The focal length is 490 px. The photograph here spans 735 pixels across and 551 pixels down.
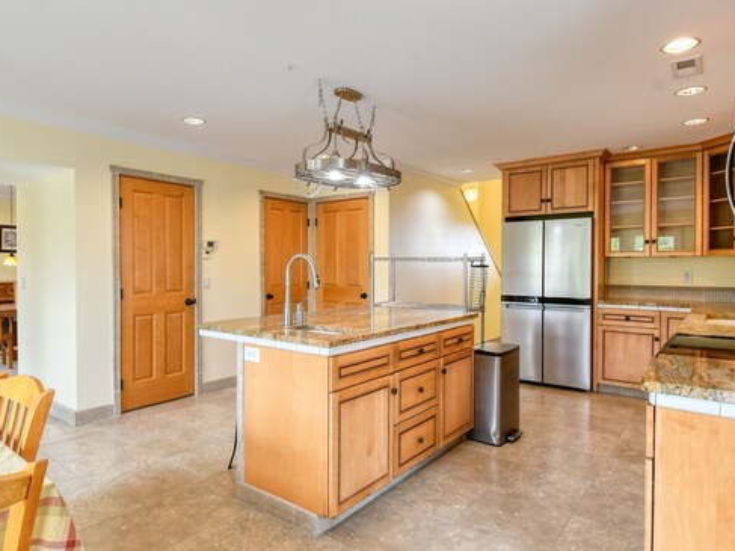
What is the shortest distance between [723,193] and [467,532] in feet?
13.0

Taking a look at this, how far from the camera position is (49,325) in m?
4.04

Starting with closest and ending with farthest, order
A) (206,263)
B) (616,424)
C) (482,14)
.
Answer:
(482,14), (616,424), (206,263)

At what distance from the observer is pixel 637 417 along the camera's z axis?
410cm

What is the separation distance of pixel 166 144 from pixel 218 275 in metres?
1.31

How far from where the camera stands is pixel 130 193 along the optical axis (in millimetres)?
4091

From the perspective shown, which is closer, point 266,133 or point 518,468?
point 518,468

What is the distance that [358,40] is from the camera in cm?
236

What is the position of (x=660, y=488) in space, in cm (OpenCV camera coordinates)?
(85, 62, 147)

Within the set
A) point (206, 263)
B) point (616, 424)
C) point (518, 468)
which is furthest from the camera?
point (206, 263)

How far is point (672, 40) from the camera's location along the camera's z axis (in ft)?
7.91

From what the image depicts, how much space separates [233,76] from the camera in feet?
9.21

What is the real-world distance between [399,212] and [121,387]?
328 cm

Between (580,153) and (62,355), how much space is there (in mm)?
4939

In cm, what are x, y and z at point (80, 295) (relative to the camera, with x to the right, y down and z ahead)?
(-225, 15, 378)

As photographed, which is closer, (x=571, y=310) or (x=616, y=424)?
(x=616, y=424)

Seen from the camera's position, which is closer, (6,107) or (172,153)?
(6,107)

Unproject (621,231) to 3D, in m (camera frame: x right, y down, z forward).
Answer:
(2.57, -0.45, 5.05)

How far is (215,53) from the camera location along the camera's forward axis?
250cm

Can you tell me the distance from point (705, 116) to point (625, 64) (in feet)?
4.89

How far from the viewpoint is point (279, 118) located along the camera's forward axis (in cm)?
360

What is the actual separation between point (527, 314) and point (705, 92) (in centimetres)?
255

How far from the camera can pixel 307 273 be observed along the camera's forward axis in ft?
18.7
